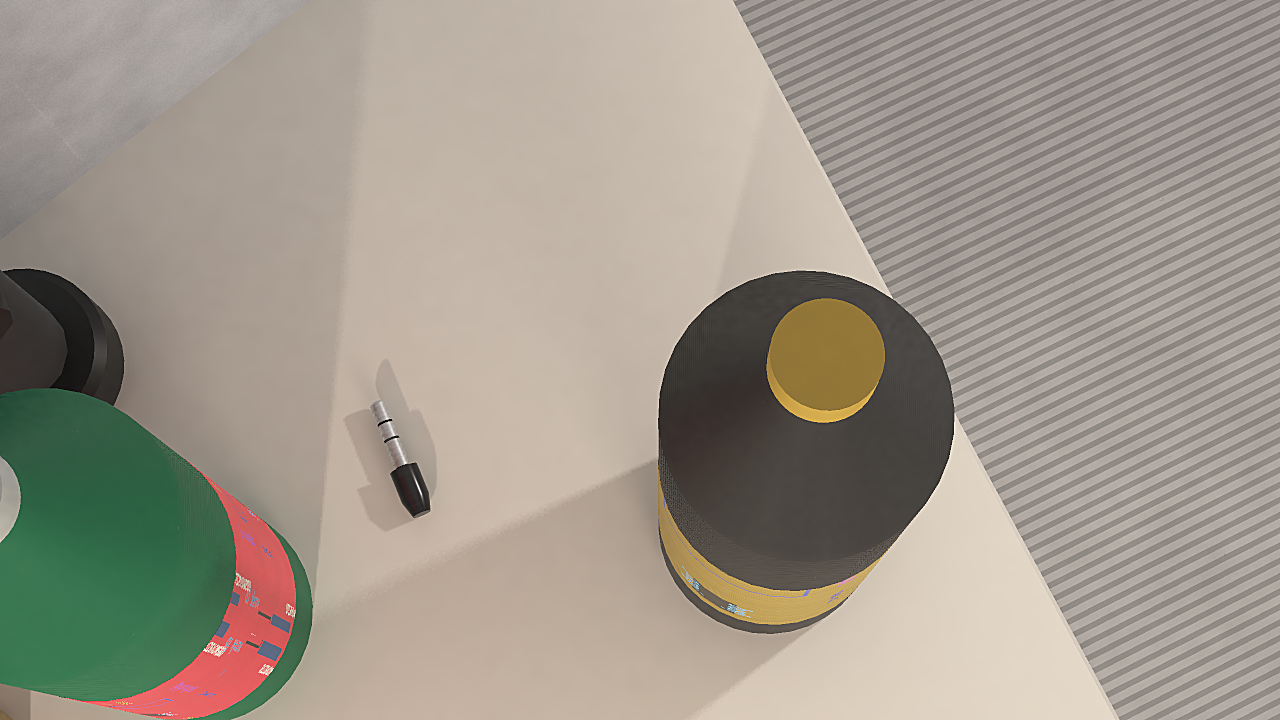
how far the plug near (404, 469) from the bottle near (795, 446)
30.4 cm
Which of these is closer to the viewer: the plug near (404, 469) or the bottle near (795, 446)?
the bottle
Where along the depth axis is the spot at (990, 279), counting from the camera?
169.1 cm
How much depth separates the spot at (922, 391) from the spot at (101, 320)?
23.9 cm
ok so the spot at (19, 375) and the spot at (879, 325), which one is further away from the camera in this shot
the spot at (19, 375)
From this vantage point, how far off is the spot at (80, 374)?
82.0 cm
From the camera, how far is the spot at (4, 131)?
79.8 cm
